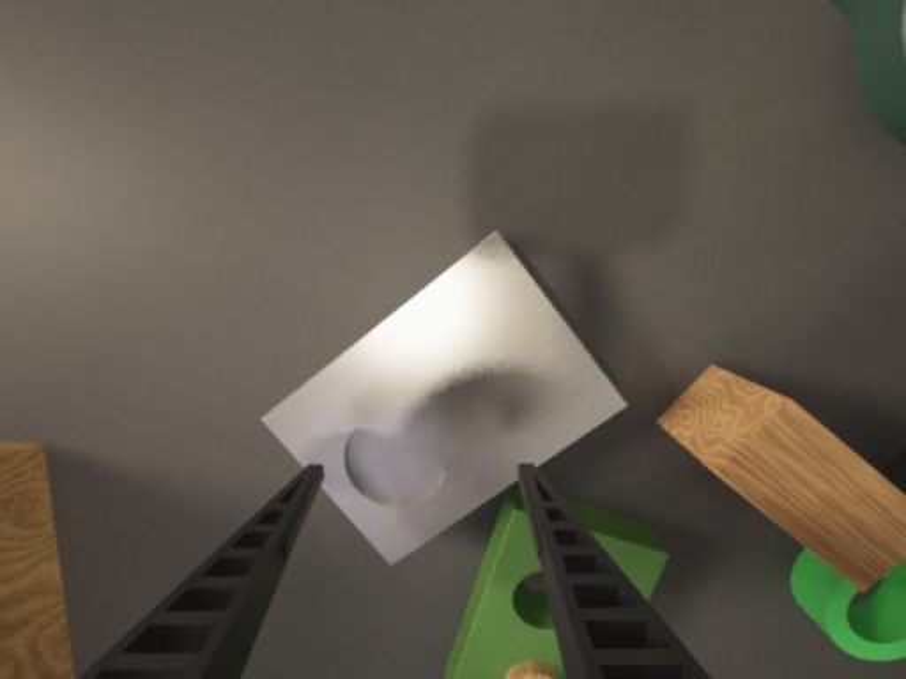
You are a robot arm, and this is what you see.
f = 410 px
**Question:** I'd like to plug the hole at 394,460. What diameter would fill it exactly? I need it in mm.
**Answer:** 40

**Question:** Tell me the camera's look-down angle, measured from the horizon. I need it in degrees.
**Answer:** 79

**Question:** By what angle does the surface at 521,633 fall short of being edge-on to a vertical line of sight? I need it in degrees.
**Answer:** 89

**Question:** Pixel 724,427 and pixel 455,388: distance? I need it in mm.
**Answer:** 96

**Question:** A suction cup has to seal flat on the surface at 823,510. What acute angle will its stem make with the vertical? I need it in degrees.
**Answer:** 0

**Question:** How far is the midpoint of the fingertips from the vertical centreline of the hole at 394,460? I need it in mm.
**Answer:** 16

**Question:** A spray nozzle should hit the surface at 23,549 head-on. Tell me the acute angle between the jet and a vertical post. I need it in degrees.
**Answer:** 71

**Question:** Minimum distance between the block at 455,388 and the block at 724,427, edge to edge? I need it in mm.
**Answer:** 27

